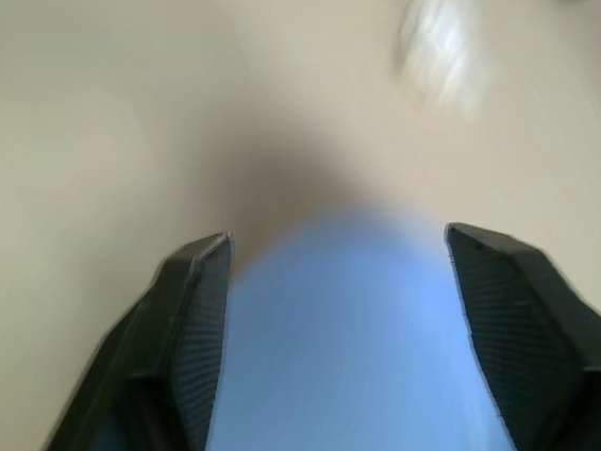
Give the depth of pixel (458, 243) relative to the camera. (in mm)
Maybe 97 millimetres.
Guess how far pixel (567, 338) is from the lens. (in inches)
Close to 2.4 inches.
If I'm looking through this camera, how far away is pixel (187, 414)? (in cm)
Somewhere near 6.5 centimetres.
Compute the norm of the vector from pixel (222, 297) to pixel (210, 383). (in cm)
I get 1.9 centimetres.
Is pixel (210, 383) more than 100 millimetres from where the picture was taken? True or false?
false
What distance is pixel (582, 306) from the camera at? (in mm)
That's 64 millimetres.
